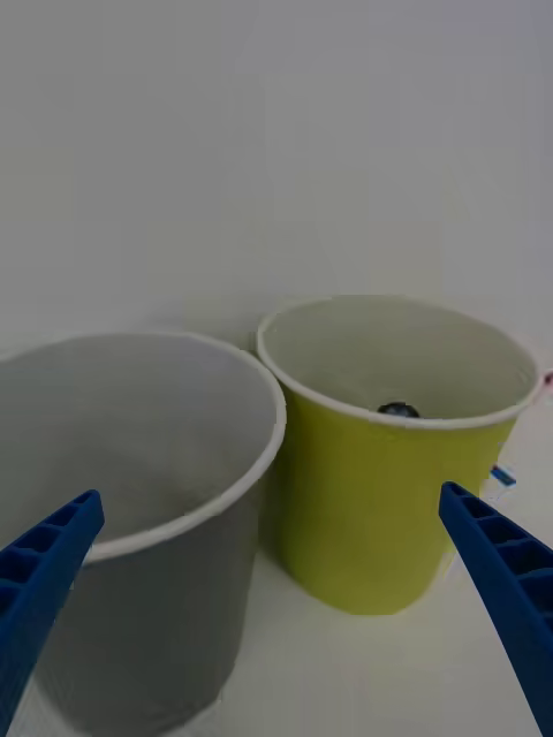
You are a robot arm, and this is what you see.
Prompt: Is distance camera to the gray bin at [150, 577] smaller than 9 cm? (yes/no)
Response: No

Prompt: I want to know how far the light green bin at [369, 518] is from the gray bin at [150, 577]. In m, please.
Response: It's about 0.171 m.

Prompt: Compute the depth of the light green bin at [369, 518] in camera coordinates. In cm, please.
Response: The depth is 32.0 cm.

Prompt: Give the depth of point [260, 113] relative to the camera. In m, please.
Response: Point [260, 113] sits about 0.349 m away.

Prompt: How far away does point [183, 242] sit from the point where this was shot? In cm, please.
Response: Close to 36.5 cm.

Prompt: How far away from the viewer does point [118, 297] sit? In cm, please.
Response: It's about 36.4 cm away.

